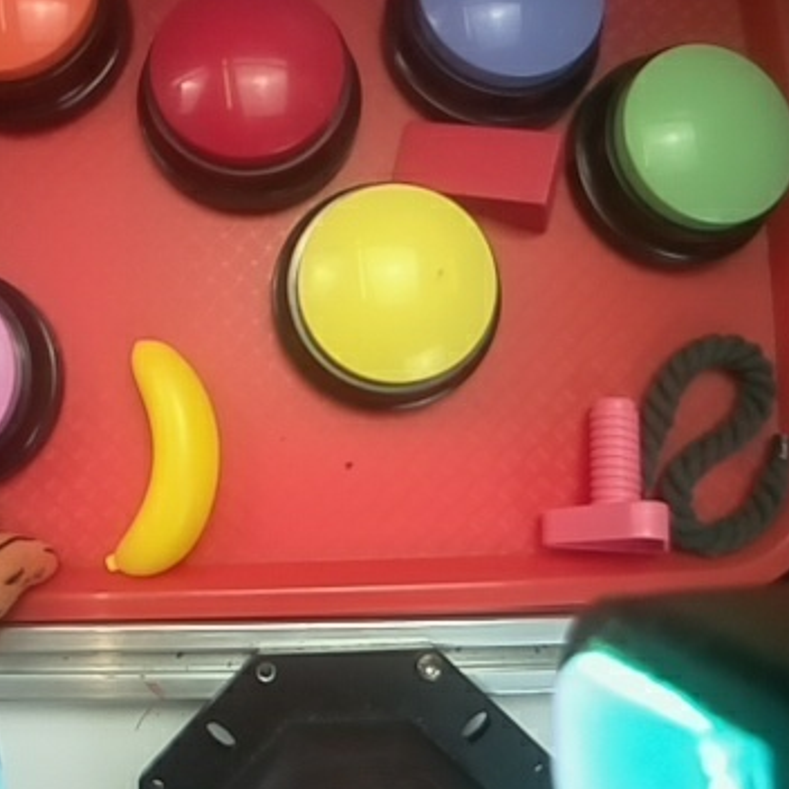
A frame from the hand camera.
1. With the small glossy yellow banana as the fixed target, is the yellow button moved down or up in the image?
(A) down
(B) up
(A) down
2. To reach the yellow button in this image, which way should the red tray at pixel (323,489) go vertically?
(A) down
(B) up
(B) up
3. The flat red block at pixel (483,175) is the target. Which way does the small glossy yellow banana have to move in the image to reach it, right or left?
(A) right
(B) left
(A) right
